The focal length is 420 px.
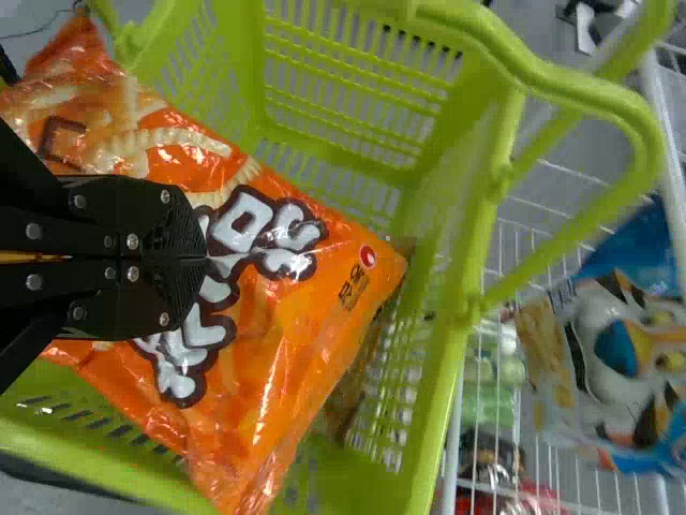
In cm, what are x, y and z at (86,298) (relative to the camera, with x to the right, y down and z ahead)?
(-7.1, 1.2, 11.3)

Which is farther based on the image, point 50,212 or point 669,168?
point 669,168

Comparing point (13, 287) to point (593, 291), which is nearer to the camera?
point (13, 287)

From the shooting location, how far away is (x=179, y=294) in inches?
6.04

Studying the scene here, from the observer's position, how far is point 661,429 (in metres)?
0.347

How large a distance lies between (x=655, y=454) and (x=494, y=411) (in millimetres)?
356

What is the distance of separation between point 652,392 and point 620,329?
5.9cm

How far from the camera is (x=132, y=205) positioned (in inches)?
5.16

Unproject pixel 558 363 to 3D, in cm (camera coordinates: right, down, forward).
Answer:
(22.0, 11.3, 43.8)

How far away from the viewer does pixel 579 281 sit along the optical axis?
45.1 centimetres

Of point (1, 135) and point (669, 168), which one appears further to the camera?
point (669, 168)

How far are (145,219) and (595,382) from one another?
42.0cm

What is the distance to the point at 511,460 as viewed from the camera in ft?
2.169

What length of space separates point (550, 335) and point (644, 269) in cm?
11.3

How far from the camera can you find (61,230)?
104 millimetres

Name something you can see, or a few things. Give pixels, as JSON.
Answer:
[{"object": "brownish bag", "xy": [349, 391]}, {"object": "orange snack bag", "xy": [288, 333]}]

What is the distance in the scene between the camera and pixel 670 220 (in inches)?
9.82

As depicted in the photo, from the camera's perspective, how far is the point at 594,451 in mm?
422
